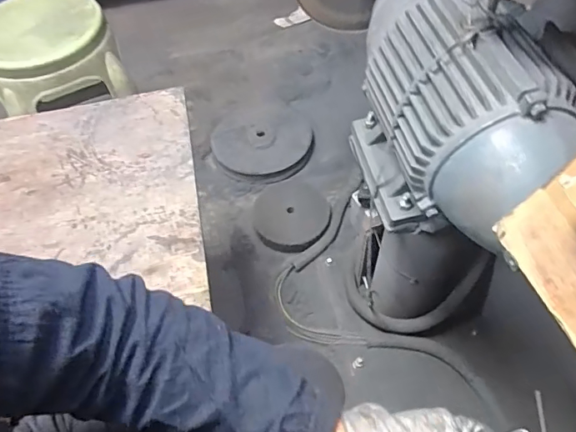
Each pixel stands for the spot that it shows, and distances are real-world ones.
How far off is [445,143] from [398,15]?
0.213m

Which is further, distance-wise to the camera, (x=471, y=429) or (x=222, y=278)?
(x=222, y=278)

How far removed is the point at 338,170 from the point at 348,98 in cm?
29.8

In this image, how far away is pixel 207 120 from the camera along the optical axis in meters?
1.491

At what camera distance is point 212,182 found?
4.407ft

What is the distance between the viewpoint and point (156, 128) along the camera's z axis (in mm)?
770

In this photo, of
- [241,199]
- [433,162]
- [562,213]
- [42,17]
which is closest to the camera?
[562,213]

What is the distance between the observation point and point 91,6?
1071 mm

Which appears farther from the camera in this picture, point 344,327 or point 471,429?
point 344,327

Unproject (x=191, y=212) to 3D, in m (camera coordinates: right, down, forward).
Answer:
(-0.134, -0.005, 0.666)

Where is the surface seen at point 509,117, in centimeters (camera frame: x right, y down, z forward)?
(22.3, -10.0, 48.1)

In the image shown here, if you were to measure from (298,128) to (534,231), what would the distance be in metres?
1.012

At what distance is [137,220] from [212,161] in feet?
2.376

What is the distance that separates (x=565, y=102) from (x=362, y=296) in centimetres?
65.1

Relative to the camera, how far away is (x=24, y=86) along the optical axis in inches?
39.39

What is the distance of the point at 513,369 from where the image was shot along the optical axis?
39.79 inches

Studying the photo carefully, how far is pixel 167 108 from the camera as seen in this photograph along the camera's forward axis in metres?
0.784

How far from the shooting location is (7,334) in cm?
30.1

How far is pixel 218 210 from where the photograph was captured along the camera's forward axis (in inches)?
50.50

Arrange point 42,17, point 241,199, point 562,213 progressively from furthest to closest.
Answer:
point 241,199 → point 42,17 → point 562,213

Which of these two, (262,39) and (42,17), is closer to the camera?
(42,17)

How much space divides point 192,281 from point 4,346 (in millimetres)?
310

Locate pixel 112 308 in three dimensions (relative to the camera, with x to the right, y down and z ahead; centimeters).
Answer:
(-13.2, 7.0, 36.3)
